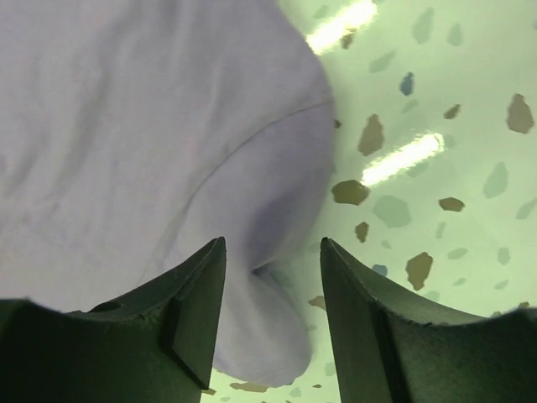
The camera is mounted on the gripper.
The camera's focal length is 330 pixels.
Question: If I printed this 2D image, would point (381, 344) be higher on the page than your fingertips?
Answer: Nope.

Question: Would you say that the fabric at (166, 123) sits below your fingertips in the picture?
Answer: Nope.

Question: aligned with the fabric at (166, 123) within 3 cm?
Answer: Nope.

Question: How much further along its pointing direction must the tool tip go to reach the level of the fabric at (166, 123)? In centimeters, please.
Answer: 8.3 cm.

